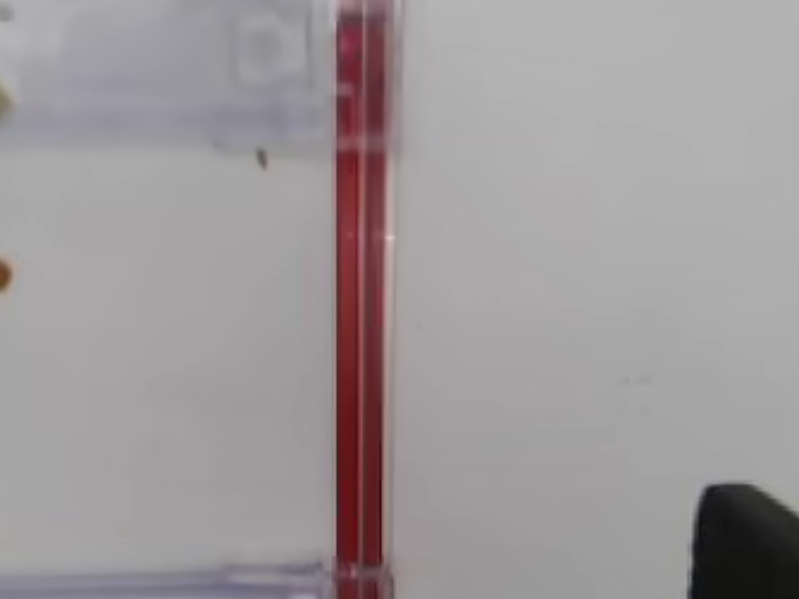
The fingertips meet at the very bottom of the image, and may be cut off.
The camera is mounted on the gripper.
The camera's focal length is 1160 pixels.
lateral move to align with the red strip @ [358, 192] ... Right by 1.4 cm.
the red strip @ [358, 192] distance along gripper axis ... 12.0 cm.
